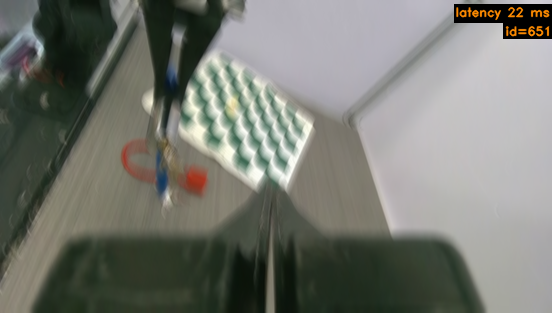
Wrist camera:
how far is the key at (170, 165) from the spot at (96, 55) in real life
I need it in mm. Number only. 428
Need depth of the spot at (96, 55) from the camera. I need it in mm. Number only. 521
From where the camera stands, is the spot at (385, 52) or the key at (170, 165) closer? key at (170, 165)
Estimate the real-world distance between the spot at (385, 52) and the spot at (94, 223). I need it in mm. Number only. 829
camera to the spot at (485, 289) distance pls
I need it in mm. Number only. 538
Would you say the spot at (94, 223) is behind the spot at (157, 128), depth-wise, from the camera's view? Yep.
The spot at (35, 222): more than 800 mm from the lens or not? Nope.
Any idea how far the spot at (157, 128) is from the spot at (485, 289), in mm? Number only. 650
